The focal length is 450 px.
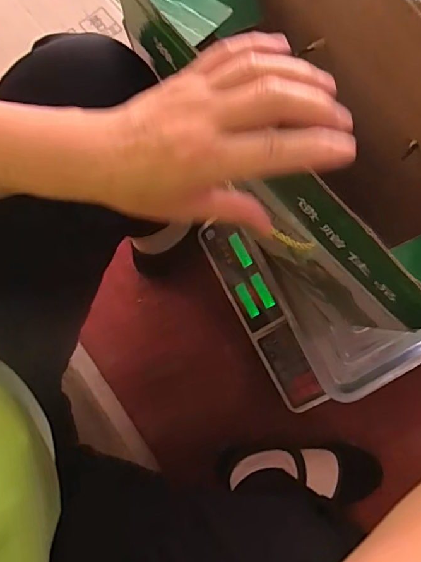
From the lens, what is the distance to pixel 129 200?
10.38 inches

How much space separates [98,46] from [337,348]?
1.522 ft

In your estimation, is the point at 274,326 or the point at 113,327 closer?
the point at 274,326

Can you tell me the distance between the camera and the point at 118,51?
0.372 meters

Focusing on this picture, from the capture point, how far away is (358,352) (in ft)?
1.994

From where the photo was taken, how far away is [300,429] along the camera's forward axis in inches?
27.48

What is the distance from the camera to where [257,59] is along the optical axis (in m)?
0.227

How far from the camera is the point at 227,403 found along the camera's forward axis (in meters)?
0.740

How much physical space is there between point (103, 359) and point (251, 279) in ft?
0.894

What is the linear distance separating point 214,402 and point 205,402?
0.014 metres

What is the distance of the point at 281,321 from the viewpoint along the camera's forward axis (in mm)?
669

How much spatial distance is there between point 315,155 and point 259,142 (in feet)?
0.096

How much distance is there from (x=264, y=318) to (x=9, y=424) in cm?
43.8

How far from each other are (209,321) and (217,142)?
0.553 metres

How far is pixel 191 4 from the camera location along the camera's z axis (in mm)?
371

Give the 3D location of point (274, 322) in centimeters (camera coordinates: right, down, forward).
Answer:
(10.3, 6.0, 67.6)

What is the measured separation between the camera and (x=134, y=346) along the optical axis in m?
0.770

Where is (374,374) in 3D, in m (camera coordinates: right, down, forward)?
(0.229, 0.127, 0.596)

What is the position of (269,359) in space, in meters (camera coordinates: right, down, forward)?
(0.097, 0.117, 0.690)
